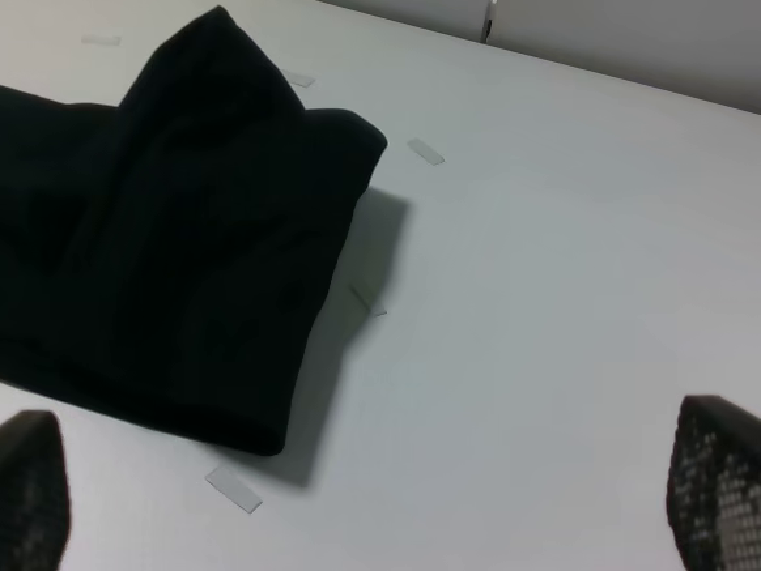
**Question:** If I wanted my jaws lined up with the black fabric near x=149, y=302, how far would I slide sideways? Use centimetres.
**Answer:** Left 9.6 cm.

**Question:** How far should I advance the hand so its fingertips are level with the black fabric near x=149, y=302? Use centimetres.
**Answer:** About 27.7 cm.

